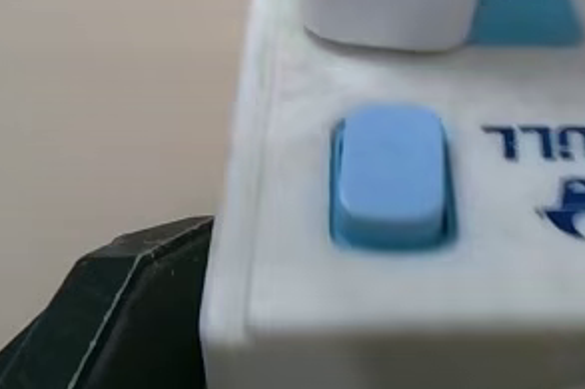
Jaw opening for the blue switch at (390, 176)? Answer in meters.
0.012

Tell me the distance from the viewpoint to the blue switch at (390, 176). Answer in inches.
3.1

